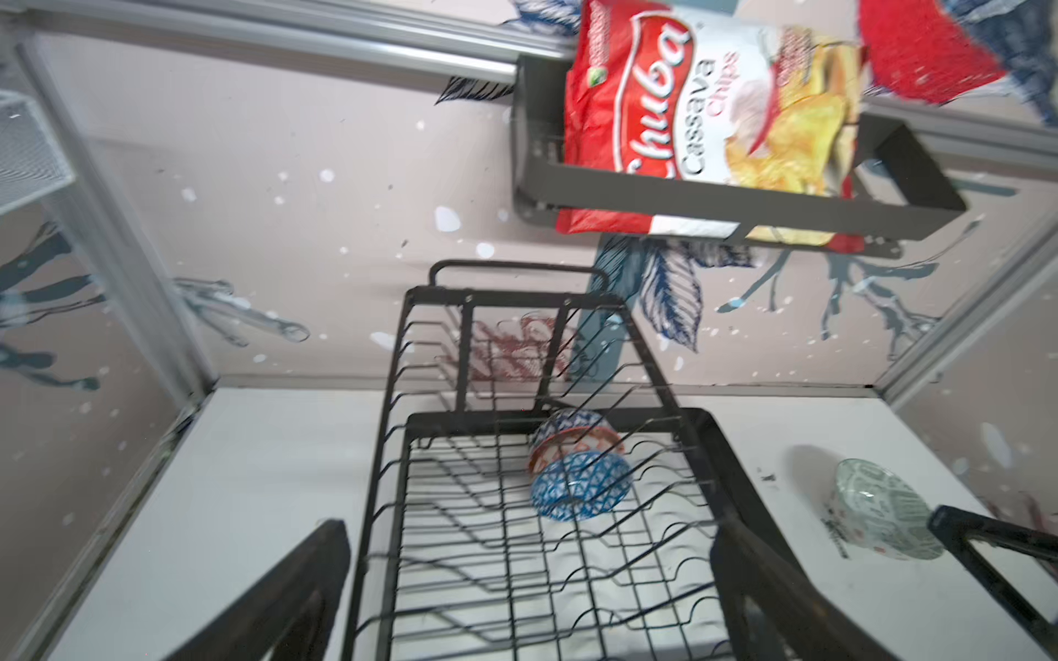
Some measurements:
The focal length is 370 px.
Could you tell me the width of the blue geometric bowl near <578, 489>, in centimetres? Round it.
My estimate is 11 centimetres.

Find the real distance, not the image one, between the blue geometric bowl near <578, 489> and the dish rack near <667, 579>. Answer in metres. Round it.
About 0.13 metres.

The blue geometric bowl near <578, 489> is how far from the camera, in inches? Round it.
16 inches or so.

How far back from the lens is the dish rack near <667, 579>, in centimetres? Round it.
The camera is 40 centimetres from the dish rack near <667, 579>.

